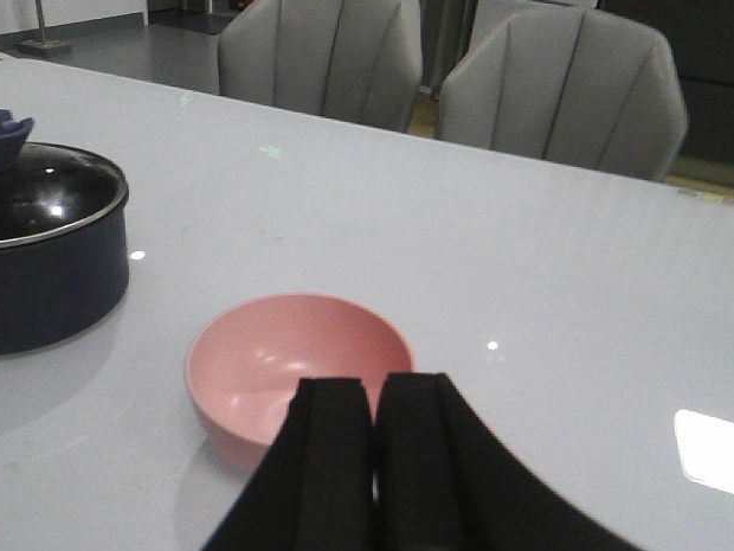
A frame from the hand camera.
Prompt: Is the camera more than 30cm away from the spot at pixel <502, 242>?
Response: yep

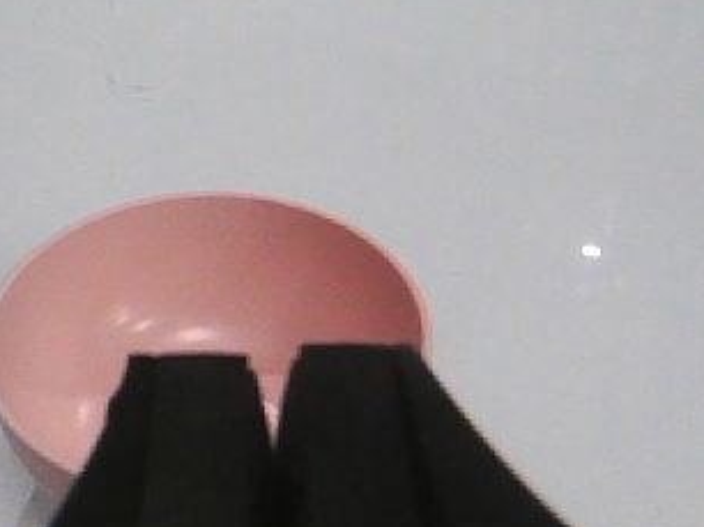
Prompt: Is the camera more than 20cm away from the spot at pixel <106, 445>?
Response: nope

